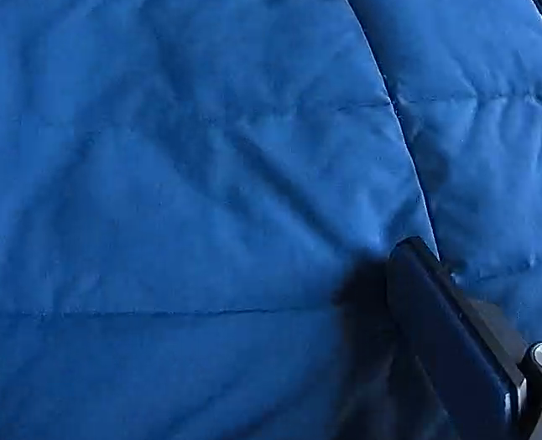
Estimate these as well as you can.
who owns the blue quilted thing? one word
Unknown
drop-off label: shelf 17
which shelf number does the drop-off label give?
The label gives shelf 17.
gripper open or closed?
can't tell, only one finger is clearly in view
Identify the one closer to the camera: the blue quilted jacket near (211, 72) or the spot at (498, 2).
blue quilted jacket near (211, 72)
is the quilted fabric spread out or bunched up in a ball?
It's spread out, with some wrinkles.
